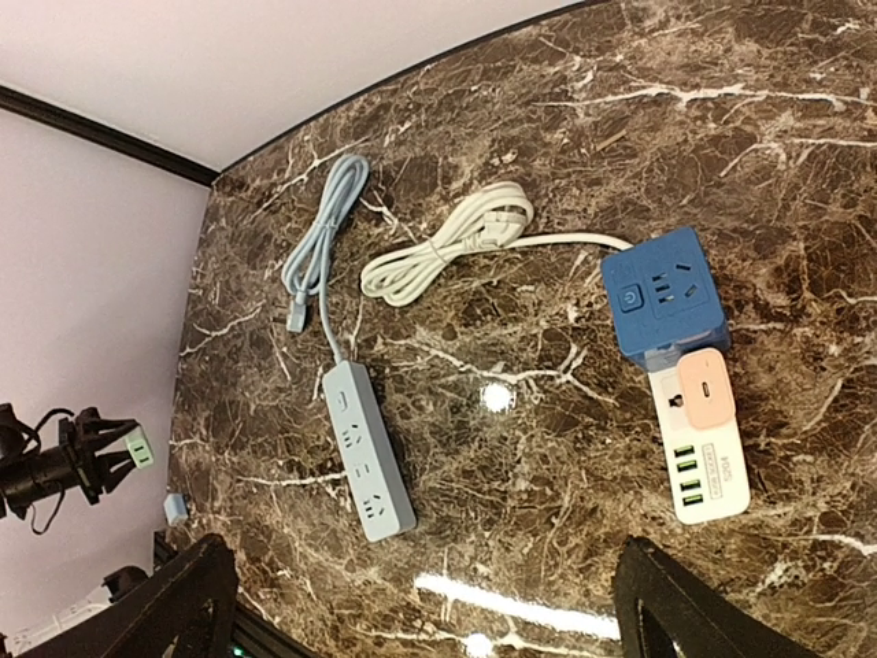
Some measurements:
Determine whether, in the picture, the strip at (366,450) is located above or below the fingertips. above
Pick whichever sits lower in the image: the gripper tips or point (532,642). point (532,642)
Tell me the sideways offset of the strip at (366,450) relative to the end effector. 5.5 cm to the left
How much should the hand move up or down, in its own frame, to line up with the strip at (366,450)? 19.0 cm down
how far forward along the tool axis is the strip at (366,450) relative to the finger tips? 26.5 cm
